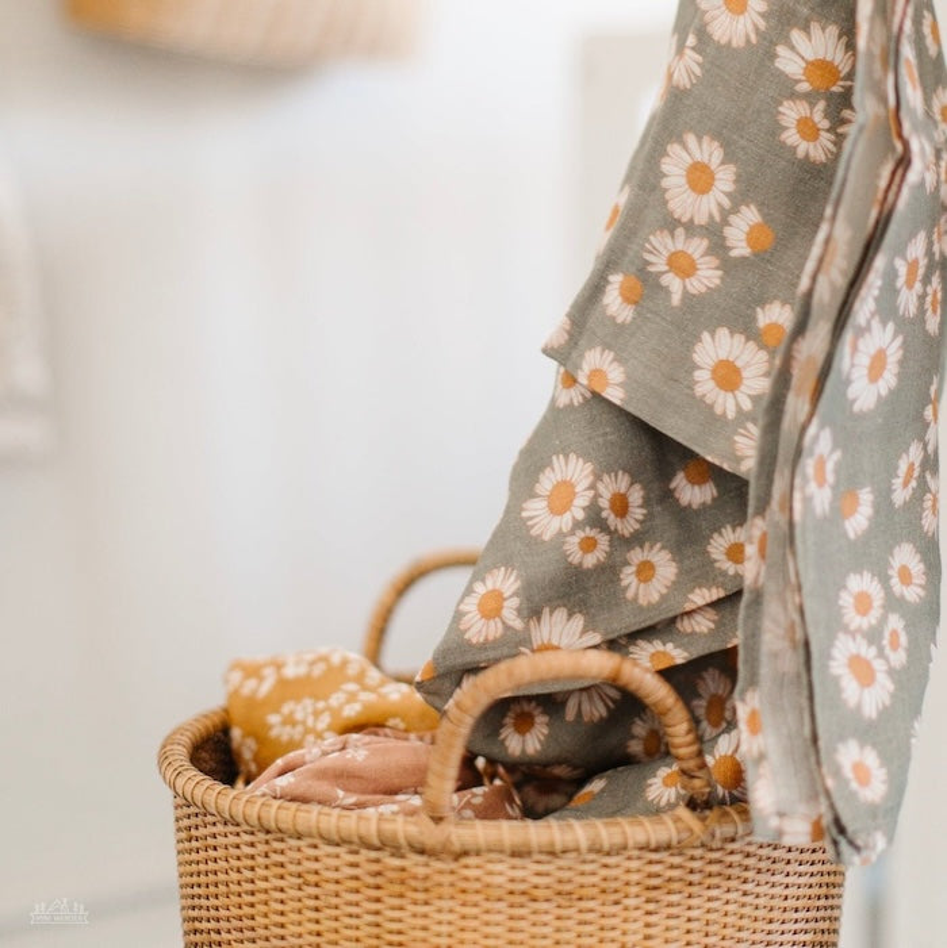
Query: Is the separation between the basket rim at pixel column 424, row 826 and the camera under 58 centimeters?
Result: Nope
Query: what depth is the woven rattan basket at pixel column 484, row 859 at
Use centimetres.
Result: 90.6
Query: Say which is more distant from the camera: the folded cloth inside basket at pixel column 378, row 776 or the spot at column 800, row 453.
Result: folded cloth inside basket at pixel column 378, row 776
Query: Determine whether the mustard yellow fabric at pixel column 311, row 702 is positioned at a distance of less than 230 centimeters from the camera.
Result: Yep
